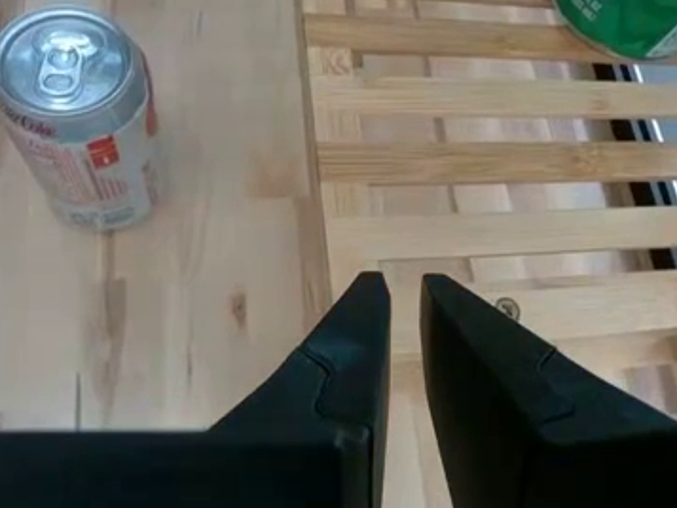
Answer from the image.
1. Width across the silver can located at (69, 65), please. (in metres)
0.06 m
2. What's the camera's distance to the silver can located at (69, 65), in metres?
0.25 m
